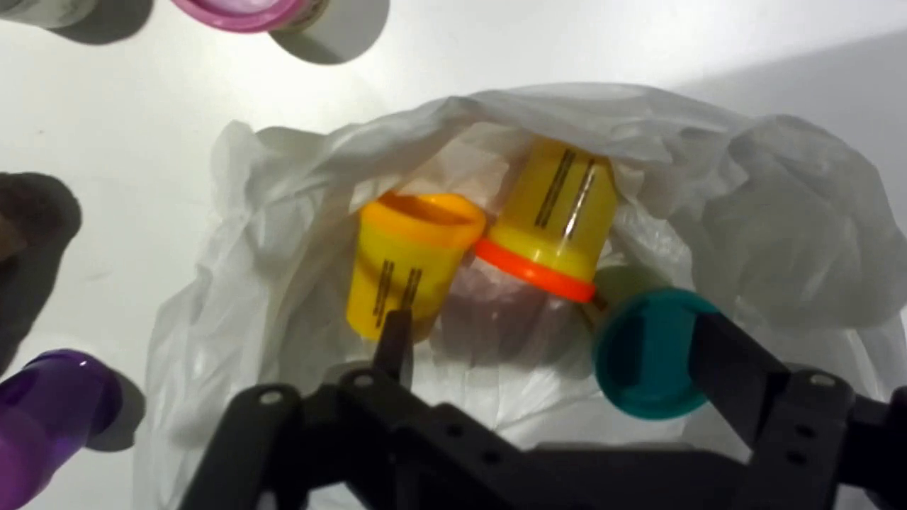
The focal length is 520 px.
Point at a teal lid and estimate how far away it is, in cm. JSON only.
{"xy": [648, 347], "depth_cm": 19.4}
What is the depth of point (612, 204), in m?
0.193
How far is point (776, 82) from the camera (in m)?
0.215
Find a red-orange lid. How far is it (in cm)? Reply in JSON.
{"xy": [535, 270], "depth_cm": 18.8}
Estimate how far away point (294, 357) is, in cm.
23.9
